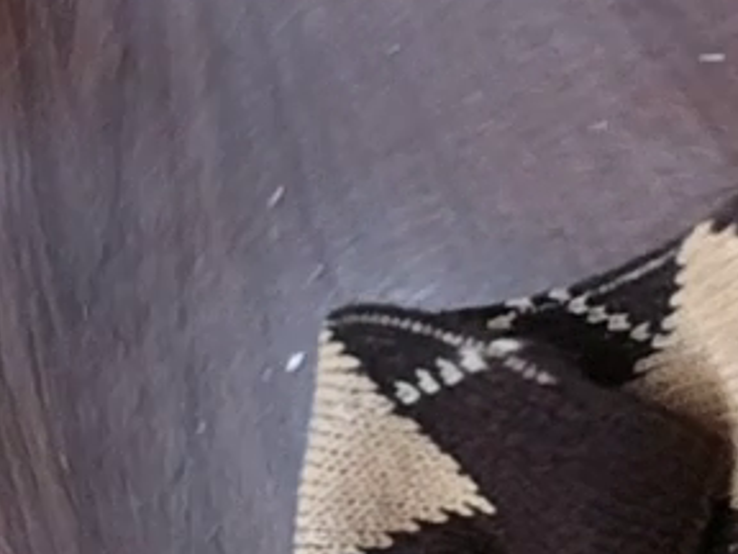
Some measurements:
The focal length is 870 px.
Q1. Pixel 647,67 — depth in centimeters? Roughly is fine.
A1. 11 cm.

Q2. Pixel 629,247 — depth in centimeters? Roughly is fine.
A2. 11 cm.

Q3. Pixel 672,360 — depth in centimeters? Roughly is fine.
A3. 9 cm.

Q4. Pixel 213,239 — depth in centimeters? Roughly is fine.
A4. 15 cm.

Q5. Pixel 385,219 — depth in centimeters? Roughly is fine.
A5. 13 cm.

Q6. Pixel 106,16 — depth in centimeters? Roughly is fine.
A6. 19 cm.

